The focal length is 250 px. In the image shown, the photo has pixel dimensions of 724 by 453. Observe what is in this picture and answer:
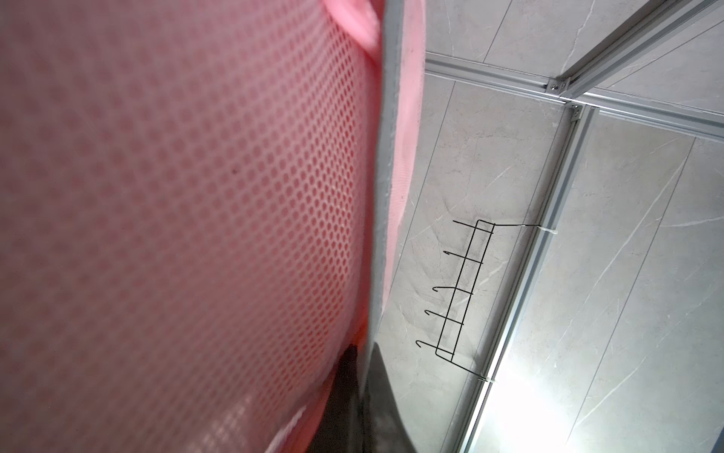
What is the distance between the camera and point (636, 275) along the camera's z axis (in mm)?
561

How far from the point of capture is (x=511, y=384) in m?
0.631

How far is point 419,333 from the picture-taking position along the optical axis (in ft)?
2.233

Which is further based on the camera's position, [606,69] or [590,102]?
[590,102]

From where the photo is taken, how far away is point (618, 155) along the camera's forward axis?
1.829ft

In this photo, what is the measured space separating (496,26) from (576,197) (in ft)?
1.294

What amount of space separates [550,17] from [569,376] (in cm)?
70.8

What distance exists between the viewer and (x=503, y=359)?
2.003 ft

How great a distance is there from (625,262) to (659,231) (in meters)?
0.088

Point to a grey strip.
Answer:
[385, 157]

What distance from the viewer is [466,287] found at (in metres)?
0.645

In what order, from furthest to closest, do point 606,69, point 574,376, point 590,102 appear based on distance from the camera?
1. point 574,376
2. point 590,102
3. point 606,69

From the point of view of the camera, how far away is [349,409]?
0.066 m

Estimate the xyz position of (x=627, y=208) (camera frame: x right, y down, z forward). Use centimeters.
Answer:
(59.0, -1.4, 56.0)

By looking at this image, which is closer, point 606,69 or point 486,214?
point 606,69

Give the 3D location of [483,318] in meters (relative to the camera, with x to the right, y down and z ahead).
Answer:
(0.309, 0.242, 0.640)

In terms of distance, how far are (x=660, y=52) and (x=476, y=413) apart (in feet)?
2.494

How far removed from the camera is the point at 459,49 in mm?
558

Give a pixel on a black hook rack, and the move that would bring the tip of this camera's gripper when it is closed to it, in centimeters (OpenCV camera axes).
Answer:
(458, 293), offset (25.1, 13.7, 55.5)
